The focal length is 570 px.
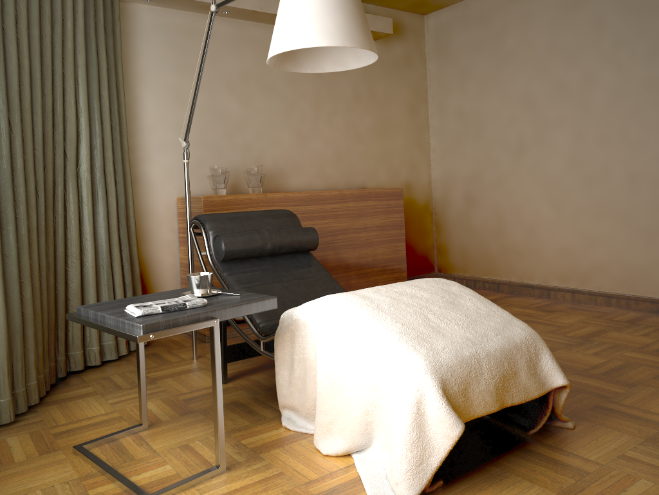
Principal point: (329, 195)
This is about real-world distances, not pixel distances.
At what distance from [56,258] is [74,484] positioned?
4.36 ft

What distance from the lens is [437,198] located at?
17.1ft

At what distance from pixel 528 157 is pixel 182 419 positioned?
3270mm

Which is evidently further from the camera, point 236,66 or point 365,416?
point 236,66

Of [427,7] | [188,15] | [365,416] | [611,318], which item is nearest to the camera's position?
[365,416]

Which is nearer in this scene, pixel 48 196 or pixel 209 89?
pixel 48 196

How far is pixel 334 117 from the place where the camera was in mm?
4620

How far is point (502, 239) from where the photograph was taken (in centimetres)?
467

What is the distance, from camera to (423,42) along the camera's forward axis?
17.2 ft

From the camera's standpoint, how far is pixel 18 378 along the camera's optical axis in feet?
7.79

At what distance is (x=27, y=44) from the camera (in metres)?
2.57

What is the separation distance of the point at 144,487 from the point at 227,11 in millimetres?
3083

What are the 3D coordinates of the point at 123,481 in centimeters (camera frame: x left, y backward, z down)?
(64, -175, 88)

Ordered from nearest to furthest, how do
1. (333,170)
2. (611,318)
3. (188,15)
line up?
(611,318)
(188,15)
(333,170)

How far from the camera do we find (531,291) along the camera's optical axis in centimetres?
446

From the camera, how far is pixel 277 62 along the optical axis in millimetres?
2386

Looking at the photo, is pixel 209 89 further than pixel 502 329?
Yes

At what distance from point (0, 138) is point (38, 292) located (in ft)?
2.34

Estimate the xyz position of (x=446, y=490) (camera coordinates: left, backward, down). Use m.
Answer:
(-0.34, -1.65, 0.85)

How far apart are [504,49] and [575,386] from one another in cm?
294

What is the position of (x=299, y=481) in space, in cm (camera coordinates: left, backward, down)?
(9, -175, 87)

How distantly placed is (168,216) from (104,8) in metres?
1.33

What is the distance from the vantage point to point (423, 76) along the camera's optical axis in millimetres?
5230
